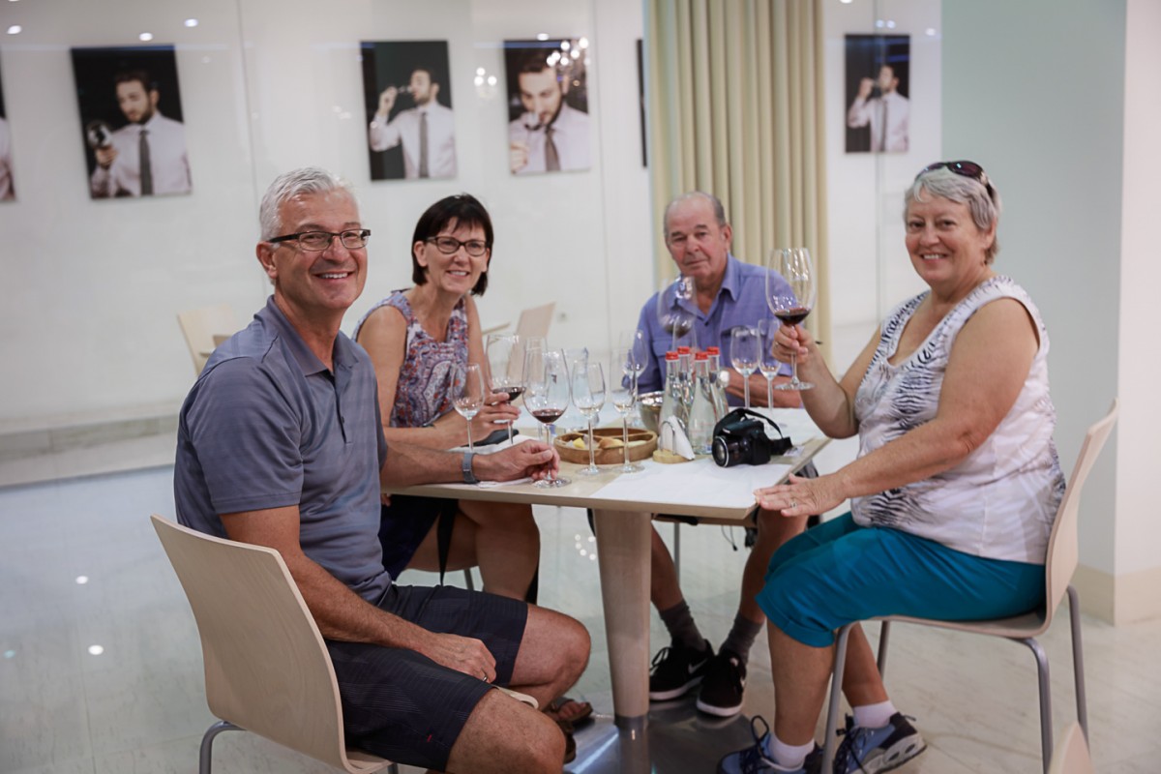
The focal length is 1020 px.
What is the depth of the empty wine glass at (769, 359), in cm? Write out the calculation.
Opposite edges: (768, 318), (771, 409)
Real size ≈ 23.0 cm
Size in pixels = √((771 − 768)² + (409 − 318)²) = 91 px
Distance from the camera = focal length × real size / size in pixels = 1020 × 23.0 / 91 = 257.8 cm
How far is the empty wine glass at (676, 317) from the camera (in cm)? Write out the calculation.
Opposite edges: (671, 281), (676, 349)
Real size ≈ 19.7 cm
Size in pixels = √((676 − 671)² + (349 − 281)²) = 68 px
Distance from the camera = focal length × real size / size in pixels = 1020 × 19.7 / 68 = 295.5 cm
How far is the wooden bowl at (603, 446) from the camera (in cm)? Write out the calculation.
Opposite edges: (555, 446), (657, 446)
Real size ≈ 23.6 cm
Size in pixels = 657 − 555 = 102 px
Distance from the camera = focal length × real size / size in pixels = 1020 × 23.6 / 102 = 236.0 cm
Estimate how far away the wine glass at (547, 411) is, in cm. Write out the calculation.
Opposite edges: (548, 350), (545, 487)
Real size ≈ 29.6 cm
Size in pixels = √((548 − 545)² + (487 − 350)²) = 137 px
Distance from the camera = focal length × real size / size in pixels = 1020 × 29.6 / 137 = 220.4 cm
